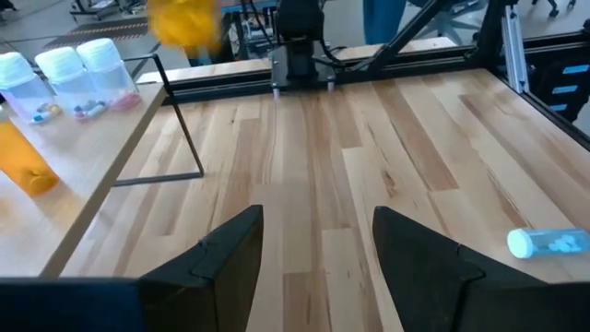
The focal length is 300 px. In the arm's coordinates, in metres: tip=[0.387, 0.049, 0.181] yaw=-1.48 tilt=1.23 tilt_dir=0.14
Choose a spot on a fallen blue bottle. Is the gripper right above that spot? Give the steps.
Fallen blue bottle: pixel (552, 242)
Where the gripper would land: below the picture
Gap right in the picture ≈ 0.212 m
Gap up in the picture ≈ 0.102 m
Picture right, in the arm's axes = (cos(yaw), sin(yaw)) = (cos(-1.48), sin(-1.48)) = (0.091, -0.996)
Picture up, in the arm's axes = (-sin(yaw), cos(yaw)) = (0.996, 0.091)
Move = gap right · picture right + gap up · picture up = 0.212 · (0.091, -0.996) + 0.102 · (0.996, 0.091) = (0.121, -0.202) m
Target = tip + move = (0.387, 0.049) + (0.121, -0.202) = (0.508, -0.153) m
Distance to move = √(0.121² + (-0.202)²) = 0.235 m
Lined up (within 0.02 m)? 0.235 ≥ 0.02, so no
